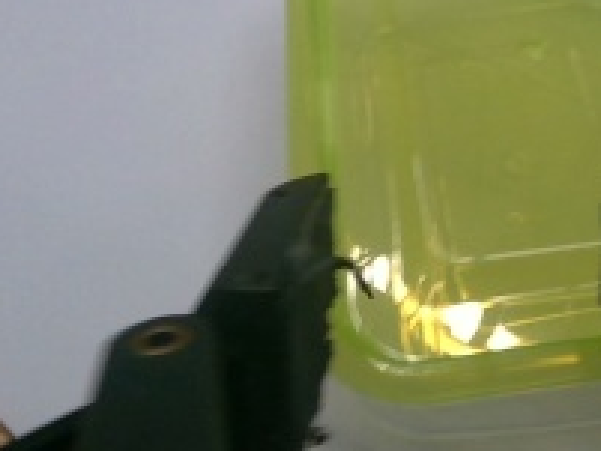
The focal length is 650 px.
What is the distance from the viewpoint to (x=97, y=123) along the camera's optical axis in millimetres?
225

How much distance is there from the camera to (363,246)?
0.579 feet

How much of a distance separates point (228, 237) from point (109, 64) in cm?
8.8

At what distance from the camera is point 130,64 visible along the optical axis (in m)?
0.236

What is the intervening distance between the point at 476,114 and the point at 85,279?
0.399 feet

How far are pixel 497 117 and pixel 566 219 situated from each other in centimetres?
3.8

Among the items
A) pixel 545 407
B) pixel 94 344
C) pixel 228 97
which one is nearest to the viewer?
pixel 545 407

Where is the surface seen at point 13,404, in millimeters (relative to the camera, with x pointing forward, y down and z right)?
(183, 45, -72)

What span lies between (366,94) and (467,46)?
36mm

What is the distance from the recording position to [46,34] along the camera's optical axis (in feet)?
0.828

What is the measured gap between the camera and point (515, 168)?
175 mm

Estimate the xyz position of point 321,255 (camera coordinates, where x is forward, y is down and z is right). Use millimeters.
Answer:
(85, 4, 3)

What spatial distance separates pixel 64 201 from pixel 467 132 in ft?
0.407

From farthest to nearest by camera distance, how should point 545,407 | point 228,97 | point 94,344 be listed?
1. point 228,97
2. point 94,344
3. point 545,407

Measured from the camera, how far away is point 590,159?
0.560 ft

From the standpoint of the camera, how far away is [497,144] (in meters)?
0.179

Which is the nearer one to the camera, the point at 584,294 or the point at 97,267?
the point at 584,294

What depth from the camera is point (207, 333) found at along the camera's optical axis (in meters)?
0.071

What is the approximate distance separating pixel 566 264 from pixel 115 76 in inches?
6.42

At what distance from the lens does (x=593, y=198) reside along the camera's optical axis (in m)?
0.165

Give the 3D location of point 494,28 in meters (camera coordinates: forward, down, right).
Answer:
(0.196, -0.063, 0.061)

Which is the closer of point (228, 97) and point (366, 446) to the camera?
point (366, 446)

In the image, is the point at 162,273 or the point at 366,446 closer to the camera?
the point at 366,446
